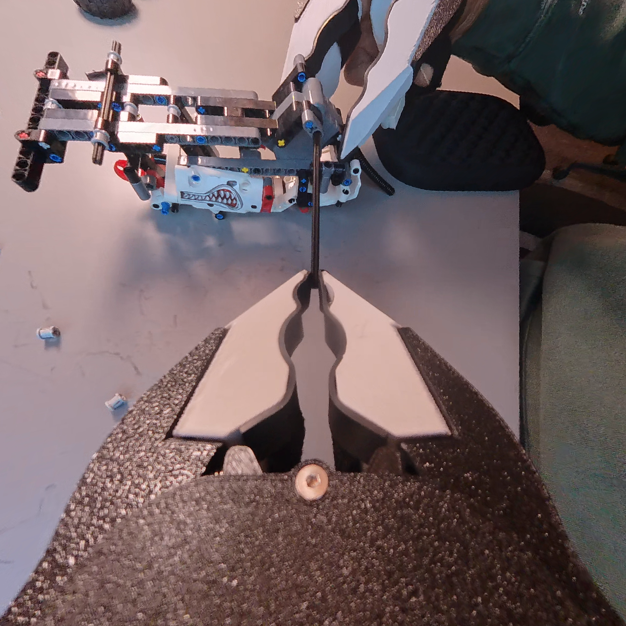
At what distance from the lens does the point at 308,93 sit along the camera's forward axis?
0.164 meters

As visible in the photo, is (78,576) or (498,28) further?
(498,28)

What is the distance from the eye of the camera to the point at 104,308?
0.193 metres

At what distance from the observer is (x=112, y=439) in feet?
0.219

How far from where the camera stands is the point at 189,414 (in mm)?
70

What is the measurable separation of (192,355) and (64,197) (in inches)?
8.76

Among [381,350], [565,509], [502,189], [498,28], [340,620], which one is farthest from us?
[502,189]

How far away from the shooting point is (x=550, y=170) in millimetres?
1378

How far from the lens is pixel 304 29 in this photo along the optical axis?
17.9cm

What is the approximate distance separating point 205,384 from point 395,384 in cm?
5.2

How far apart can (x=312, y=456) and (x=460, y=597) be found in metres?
0.150

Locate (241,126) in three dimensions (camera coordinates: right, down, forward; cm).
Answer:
(-4.3, -11.4, 16.8)

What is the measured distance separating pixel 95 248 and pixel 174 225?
0.180 ft

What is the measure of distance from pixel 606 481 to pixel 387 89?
0.252 metres

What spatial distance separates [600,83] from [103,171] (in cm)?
44.3

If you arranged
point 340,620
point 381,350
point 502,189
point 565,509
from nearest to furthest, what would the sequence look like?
point 340,620 < point 381,350 < point 565,509 < point 502,189

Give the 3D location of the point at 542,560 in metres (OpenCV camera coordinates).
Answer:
(0.038, 0.040, 0.046)

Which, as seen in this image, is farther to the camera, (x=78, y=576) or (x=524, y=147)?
(x=524, y=147)

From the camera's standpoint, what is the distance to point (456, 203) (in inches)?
10.61

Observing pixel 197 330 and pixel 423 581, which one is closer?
pixel 423 581

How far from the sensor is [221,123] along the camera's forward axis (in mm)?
167

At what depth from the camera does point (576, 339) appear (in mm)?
183

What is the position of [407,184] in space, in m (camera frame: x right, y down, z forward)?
(0.092, -0.126, 0.267)
